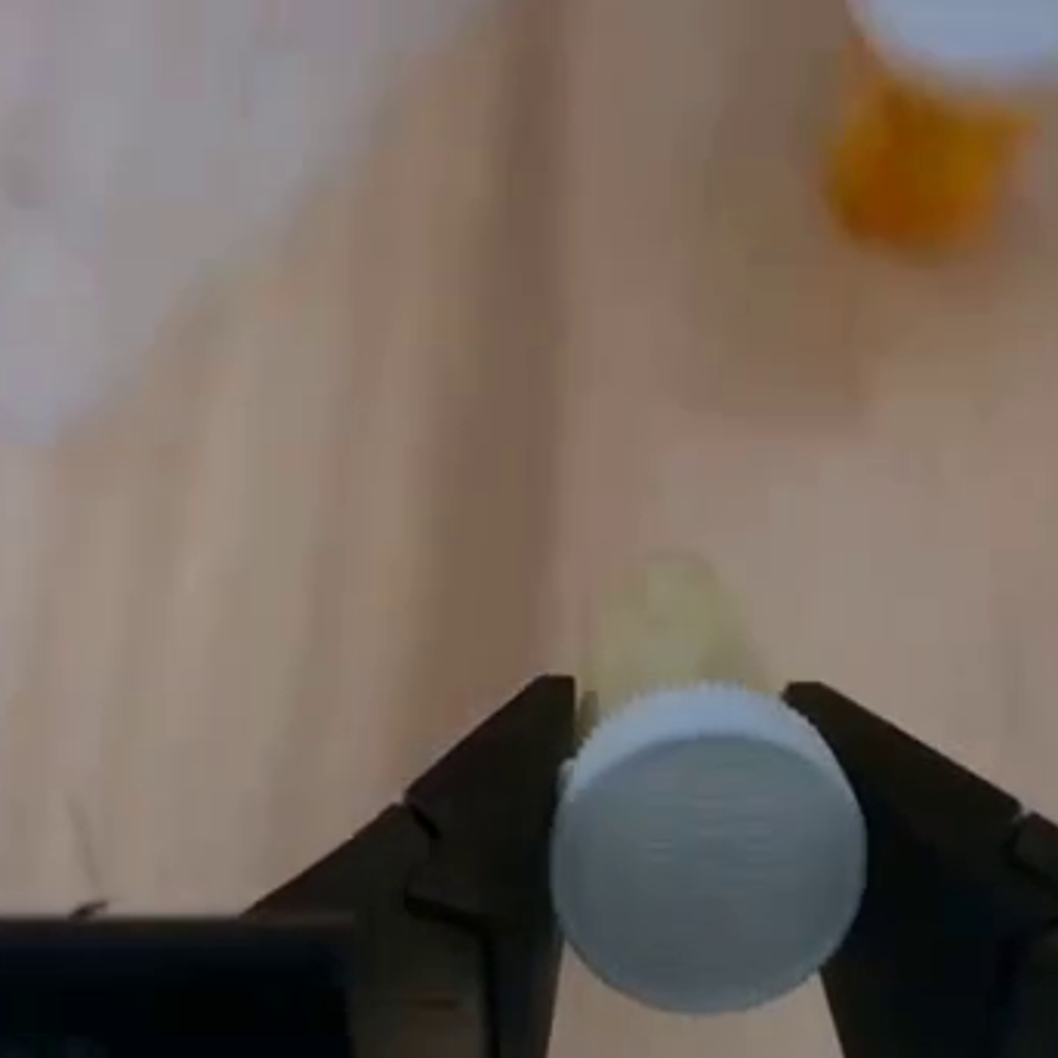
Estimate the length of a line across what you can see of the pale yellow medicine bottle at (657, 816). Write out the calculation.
Physical span ≈ 2.2 cm
Endpoints: (554, 883), (805, 721)
Span in pixels = √((805 - 554)² + (883 - 721)²) = 299 px
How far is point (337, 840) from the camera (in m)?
0.20
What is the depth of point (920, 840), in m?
0.07
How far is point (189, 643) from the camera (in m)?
0.21
